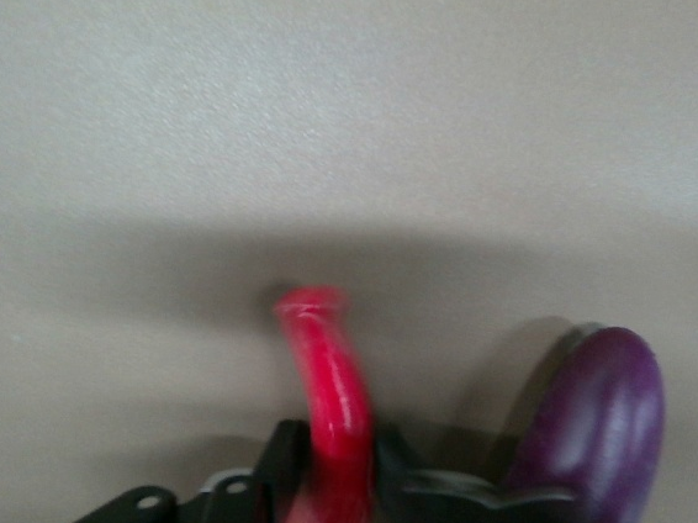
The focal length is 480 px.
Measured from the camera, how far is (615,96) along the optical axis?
0.483 feet

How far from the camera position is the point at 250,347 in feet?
0.488

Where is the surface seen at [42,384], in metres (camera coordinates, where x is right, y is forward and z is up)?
(-0.091, 0.145, -0.037)

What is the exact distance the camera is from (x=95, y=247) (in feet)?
0.461

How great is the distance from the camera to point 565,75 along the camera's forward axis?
14.5cm

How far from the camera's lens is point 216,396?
150 mm

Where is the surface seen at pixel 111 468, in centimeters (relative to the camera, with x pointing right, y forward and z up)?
(-7.4, 15.0, -6.5)

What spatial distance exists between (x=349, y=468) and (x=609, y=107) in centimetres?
13.6

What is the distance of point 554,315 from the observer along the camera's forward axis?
156mm

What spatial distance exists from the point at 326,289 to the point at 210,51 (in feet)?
0.247

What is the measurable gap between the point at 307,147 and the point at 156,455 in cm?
10.7

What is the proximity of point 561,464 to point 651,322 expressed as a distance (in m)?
0.065

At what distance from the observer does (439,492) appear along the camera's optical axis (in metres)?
0.113

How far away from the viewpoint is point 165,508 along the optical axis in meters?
0.110
